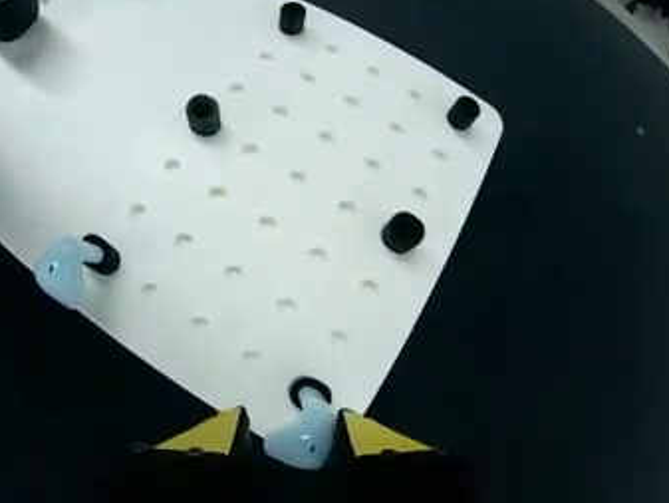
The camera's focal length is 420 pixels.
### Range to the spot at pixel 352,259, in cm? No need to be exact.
14 cm

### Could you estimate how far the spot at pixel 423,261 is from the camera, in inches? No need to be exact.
6 in

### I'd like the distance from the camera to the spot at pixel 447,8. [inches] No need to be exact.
8 in

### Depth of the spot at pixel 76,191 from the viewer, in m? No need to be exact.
0.13 m

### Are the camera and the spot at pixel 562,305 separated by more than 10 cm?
Yes

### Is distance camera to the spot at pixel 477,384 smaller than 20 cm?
Yes

